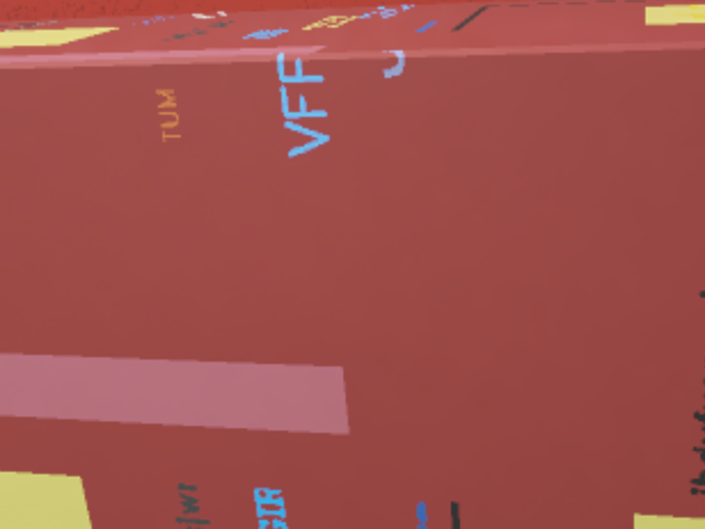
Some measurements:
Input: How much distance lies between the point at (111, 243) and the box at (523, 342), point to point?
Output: ~64 millimeters.
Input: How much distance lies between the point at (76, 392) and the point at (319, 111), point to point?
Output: ~66 millimeters.
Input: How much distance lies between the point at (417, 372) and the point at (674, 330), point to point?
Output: ~38 millimeters.
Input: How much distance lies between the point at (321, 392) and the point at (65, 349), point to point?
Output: ~43 millimeters.
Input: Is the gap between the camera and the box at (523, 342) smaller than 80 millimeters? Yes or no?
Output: No.
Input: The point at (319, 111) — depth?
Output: ~137 millimeters.
